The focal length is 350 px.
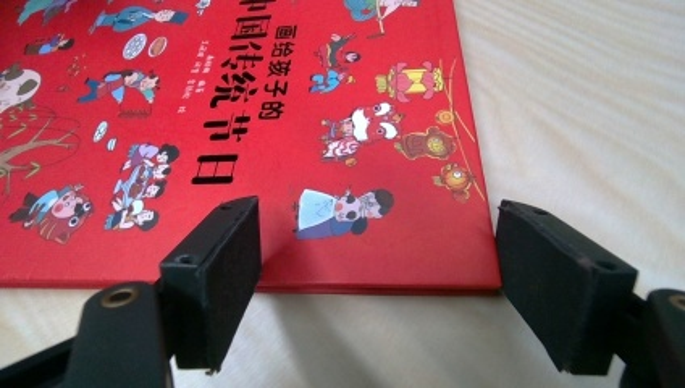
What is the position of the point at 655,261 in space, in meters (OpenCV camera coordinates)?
(0.093, 0.020, 0.104)

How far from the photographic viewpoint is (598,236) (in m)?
0.109

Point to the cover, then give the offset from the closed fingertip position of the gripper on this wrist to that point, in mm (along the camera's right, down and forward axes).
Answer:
(244, 105), offset (-45, -39, 18)

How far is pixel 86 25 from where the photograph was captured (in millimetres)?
176

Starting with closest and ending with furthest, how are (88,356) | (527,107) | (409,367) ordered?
(88,356)
(409,367)
(527,107)

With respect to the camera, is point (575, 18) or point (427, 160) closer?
point (427, 160)

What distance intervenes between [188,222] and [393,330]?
6.8 centimetres

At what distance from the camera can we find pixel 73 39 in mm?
171

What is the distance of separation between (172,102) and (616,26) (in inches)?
7.43

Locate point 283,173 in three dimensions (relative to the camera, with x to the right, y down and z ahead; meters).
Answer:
(-0.018, -0.006, 0.109)

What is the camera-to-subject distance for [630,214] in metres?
0.111

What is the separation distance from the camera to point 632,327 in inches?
2.32

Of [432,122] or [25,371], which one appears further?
[432,122]

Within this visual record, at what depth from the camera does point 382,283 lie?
0.091m

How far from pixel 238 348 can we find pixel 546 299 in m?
0.085

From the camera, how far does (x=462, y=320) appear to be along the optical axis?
10.2 centimetres

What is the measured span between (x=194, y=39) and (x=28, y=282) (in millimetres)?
117

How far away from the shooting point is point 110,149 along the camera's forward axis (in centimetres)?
12.5
